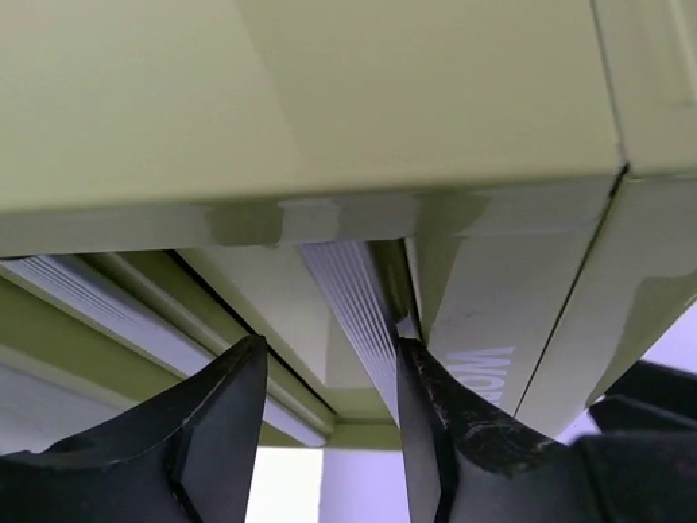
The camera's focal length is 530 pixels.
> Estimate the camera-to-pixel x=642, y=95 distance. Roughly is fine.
73 millimeters
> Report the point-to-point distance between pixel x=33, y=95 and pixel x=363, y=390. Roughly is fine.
192 millimeters
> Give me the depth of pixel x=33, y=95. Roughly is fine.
98 millimeters
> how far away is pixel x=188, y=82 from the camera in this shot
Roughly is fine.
91 millimeters
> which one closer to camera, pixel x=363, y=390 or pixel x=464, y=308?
Pixel x=464, y=308
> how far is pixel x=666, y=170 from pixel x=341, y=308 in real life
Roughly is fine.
70 millimeters
